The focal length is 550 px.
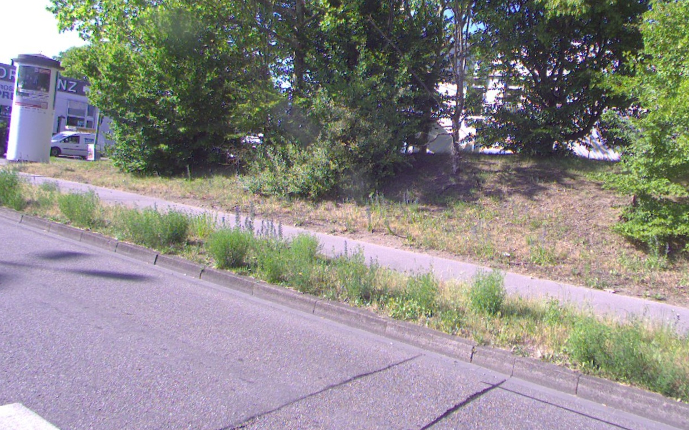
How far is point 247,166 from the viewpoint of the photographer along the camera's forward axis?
58.5 ft

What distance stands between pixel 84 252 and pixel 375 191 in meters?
6.92

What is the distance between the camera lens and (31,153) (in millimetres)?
22711

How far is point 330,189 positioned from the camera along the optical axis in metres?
14.0

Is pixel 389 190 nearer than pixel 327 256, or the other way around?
pixel 327 256

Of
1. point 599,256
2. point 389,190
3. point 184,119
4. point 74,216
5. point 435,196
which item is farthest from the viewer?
point 184,119

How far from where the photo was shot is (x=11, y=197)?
11495 millimetres

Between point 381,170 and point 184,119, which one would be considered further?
point 184,119

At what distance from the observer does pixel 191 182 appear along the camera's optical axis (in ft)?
54.7

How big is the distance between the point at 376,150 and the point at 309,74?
4727 millimetres

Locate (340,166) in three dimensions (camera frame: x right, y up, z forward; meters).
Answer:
(-0.07, 1.20, 14.19)

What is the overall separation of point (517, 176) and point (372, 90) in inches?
190

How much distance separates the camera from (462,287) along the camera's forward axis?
713 cm

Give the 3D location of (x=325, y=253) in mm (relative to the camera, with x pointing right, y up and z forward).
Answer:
(-286, -607, 9157)

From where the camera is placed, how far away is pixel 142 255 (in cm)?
850

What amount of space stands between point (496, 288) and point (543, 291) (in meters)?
2.06

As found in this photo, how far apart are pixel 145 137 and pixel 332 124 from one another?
21.6 ft

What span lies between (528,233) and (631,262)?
7.03ft

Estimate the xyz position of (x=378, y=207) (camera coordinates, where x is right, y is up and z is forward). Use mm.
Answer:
(793, 177, 12544)

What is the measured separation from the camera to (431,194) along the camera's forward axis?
13.3m

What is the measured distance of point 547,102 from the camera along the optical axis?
16036 millimetres

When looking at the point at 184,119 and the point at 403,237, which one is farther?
the point at 184,119

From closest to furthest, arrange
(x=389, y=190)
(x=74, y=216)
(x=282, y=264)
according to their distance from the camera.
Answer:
1. (x=282, y=264)
2. (x=74, y=216)
3. (x=389, y=190)
